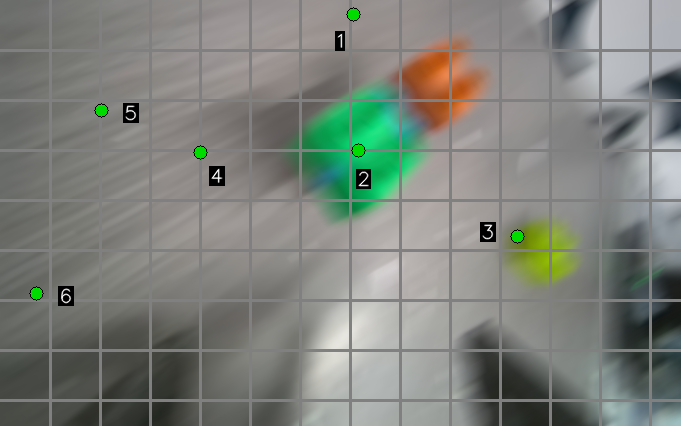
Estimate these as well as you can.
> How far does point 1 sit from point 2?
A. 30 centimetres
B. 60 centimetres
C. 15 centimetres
C
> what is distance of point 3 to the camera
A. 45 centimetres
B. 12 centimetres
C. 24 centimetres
C
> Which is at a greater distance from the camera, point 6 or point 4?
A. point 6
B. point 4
B
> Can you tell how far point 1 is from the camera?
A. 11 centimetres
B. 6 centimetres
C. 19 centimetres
C
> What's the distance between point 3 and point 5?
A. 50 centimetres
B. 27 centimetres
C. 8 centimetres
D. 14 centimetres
B
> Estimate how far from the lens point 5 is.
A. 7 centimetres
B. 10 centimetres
B
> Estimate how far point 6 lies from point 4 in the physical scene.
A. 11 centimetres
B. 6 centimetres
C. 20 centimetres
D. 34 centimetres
B
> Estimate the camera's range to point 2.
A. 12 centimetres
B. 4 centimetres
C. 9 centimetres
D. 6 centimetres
C
